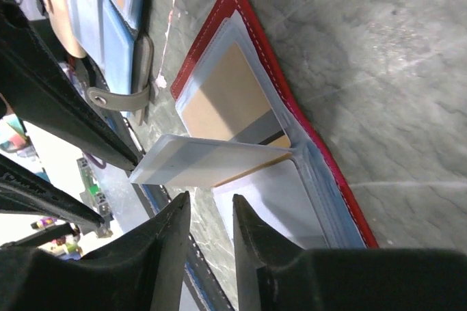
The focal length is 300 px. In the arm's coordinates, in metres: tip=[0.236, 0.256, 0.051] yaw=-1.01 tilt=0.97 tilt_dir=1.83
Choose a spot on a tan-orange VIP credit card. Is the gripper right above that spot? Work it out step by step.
Tan-orange VIP credit card: pixel (227, 113)
Where the gripper would land: (255, 178)
Gap right in the picture ≈ -0.026 m
Gap up in the picture ≈ 0.030 m
Picture right, in the arm's axes = (cos(yaw), sin(yaw)) = (cos(-1.01), sin(-1.01)) = (0.532, -0.847)
Picture up, in the arm's axes = (-sin(yaw), cos(yaw)) = (0.847, 0.532)
Move = gap right × picture right + gap up × picture up = -0.026 × (0.532, -0.847) + 0.030 × (0.847, 0.532) = (0.012, 0.038) m
New position = tip + move = (0.236, 0.256) + (0.012, 0.038) = (0.248, 0.294) m
Distance to move = √(0.012² + 0.038²) = 0.040 m
Lined up (within 0.02 m)? 0.040 ≥ 0.02, so no
